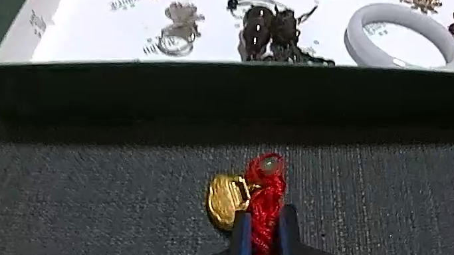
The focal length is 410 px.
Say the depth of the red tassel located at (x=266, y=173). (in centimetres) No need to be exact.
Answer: about 15cm
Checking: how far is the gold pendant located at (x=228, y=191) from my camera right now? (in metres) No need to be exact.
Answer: about 0.14m
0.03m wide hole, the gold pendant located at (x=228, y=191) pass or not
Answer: yes
